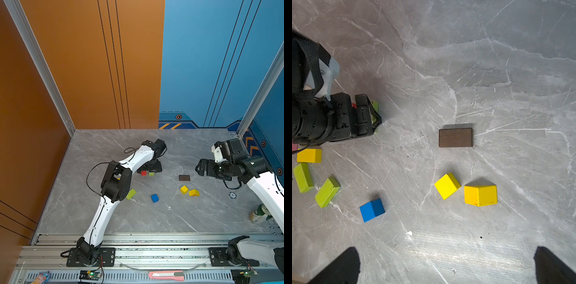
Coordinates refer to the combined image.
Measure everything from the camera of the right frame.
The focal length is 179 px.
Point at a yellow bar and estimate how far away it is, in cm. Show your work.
Position in the image: (309, 156)
Opposite edges: (297, 155), (322, 156)
Size in pixels = sqrt((322 - 297)**2 + (156 - 155)**2) = 25 px
Real size ~ 6.2 cm
Distance from the camera = focal length * real size / size in pixels = 179 * 6.2 / 25 = 44.4 cm
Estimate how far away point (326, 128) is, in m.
0.268
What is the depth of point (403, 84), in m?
0.364
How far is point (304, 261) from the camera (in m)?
0.427
